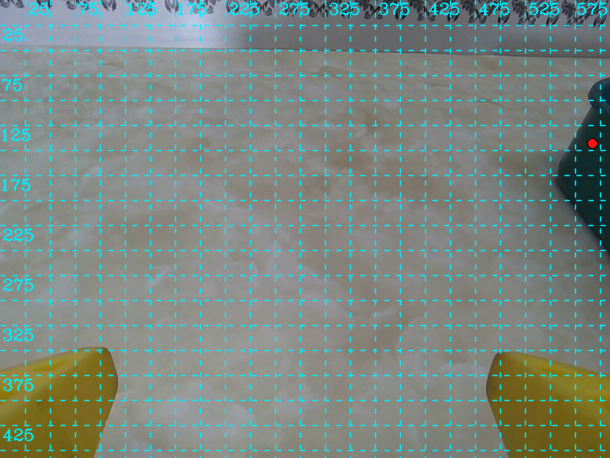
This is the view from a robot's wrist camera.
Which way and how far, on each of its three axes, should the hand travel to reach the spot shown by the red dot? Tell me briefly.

You'd move 18 centimetres right, 2 centimetres up and 16 centimetres forward.

